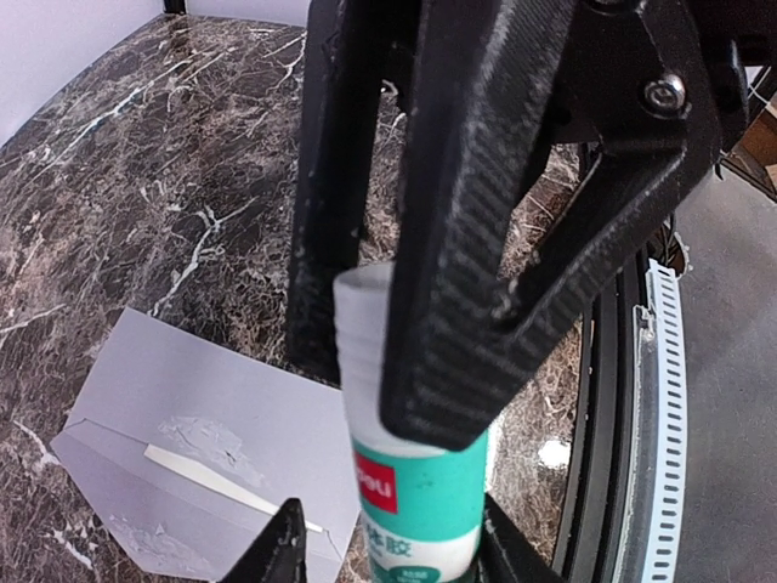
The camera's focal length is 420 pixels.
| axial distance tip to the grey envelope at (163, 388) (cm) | 14.9 |
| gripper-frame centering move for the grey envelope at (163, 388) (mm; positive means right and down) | [-154, 80] |
